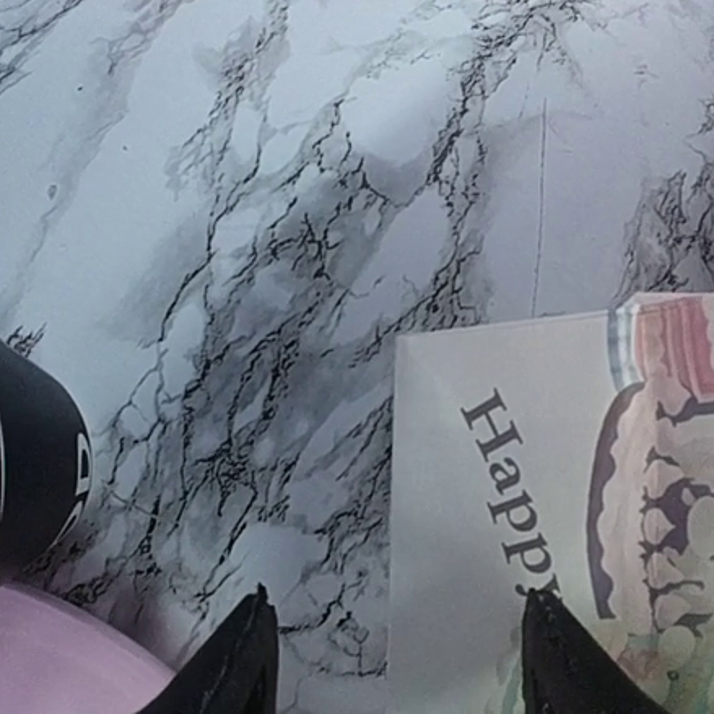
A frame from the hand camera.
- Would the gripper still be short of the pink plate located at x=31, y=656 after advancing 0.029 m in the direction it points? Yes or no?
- no
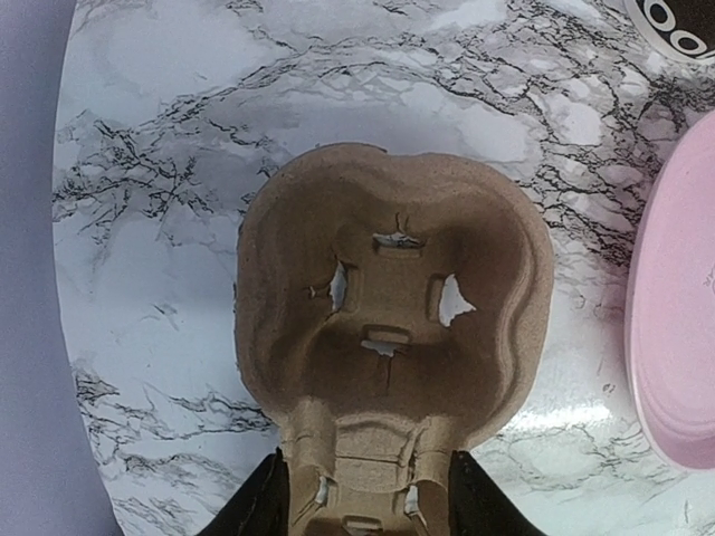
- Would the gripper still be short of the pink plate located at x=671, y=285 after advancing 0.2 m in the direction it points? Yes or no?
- no
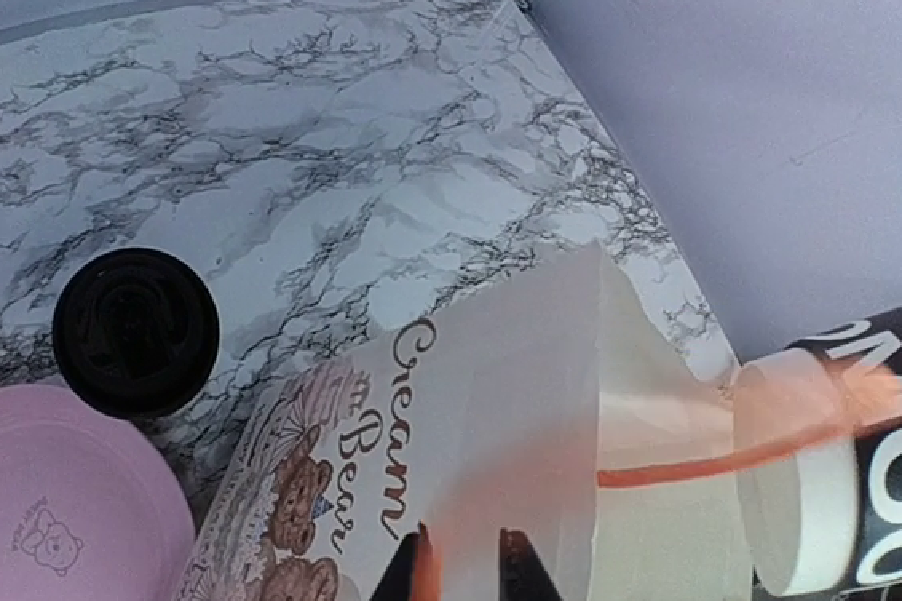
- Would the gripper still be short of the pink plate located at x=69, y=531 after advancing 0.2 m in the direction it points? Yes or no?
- no
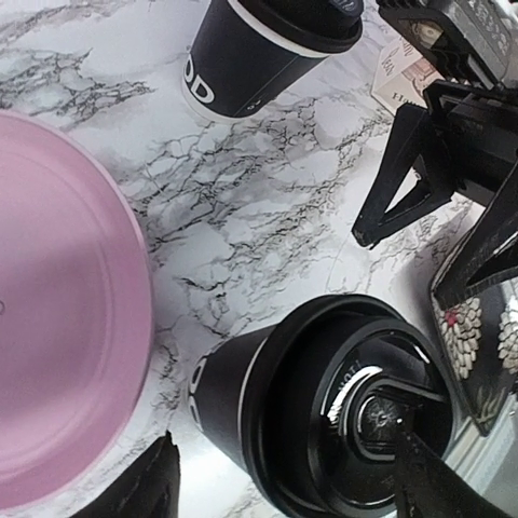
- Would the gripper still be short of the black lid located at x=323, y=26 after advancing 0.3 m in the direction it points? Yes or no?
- no
